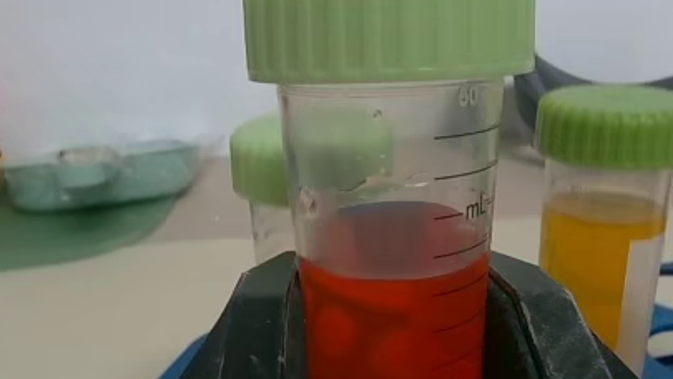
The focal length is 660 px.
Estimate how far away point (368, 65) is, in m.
0.07
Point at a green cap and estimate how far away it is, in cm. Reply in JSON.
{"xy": [416, 17], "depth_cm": 6.7}
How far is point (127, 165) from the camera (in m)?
0.47
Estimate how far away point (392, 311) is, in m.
0.08
